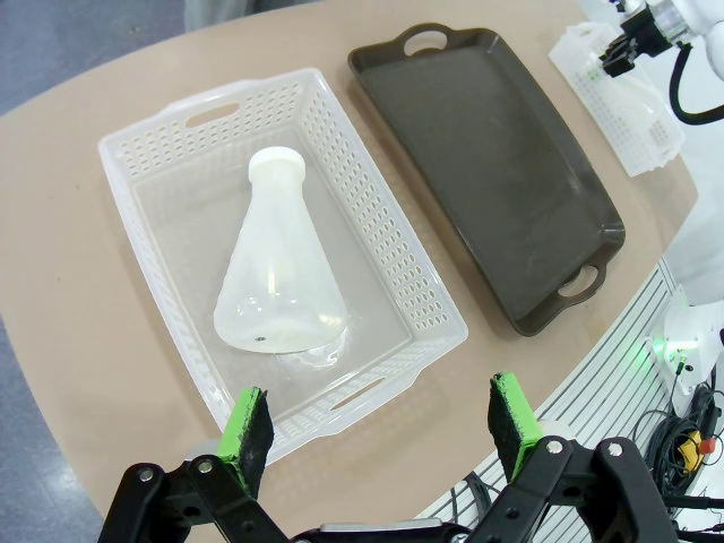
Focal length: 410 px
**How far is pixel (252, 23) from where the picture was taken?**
I'd estimate 43 cm.

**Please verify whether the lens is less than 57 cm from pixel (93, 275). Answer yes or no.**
Yes.

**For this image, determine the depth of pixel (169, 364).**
Estimated at 33 cm.

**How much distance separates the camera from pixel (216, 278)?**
About 36 cm from the camera.

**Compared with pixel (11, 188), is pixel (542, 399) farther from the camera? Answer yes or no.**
Yes.

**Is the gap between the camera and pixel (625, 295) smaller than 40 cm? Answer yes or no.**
No.

